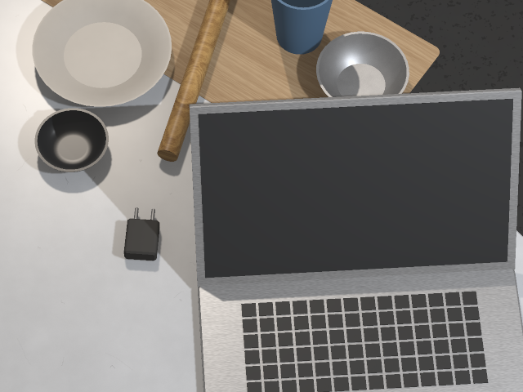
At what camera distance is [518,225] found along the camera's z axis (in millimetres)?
3207

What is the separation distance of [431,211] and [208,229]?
9.74 inches

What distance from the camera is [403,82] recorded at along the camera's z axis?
2.333 metres

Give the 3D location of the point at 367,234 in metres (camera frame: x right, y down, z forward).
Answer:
(0.117, 0.043, 2.204)

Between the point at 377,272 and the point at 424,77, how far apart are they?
3.794ft

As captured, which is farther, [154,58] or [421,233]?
[154,58]

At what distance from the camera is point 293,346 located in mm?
2186

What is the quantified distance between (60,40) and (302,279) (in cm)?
42.9

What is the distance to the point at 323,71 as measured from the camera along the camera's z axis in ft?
7.692

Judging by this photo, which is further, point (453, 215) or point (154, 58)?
point (154, 58)

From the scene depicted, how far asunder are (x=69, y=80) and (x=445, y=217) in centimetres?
48.4

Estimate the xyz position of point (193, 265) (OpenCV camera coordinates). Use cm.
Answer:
(-7.7, 7.9, 224.5)

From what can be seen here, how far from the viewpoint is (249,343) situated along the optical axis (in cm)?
218.6

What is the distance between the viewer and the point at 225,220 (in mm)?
2184

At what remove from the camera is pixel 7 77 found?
2.360 m

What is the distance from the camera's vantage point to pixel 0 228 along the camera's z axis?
2.264 meters
